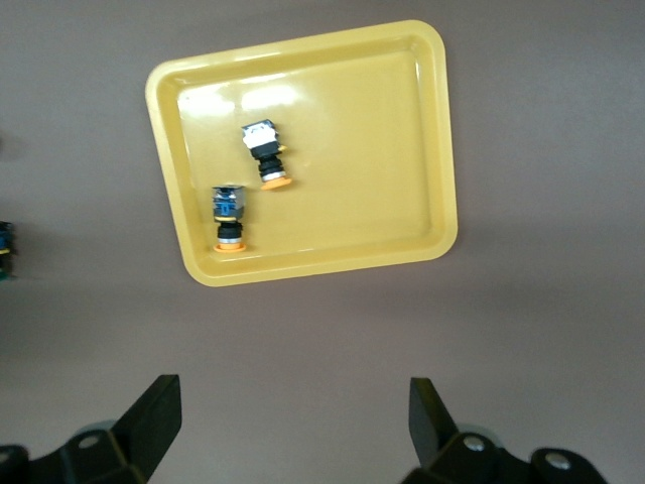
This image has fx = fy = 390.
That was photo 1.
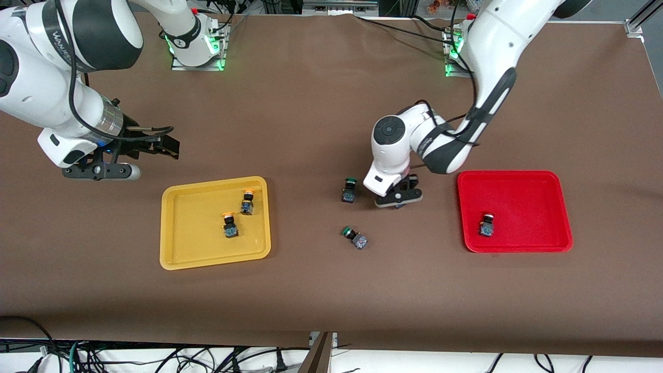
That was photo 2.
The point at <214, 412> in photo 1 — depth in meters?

About 0.562 m

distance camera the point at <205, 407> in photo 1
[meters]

About 0.561 m

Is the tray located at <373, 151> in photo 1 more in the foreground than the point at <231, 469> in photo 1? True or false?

True

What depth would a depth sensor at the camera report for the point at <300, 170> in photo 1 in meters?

About 0.478 m

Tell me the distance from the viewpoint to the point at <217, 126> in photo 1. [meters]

About 0.470 m

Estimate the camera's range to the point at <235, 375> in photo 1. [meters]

About 0.547 m

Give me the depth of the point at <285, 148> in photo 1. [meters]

About 0.473 m

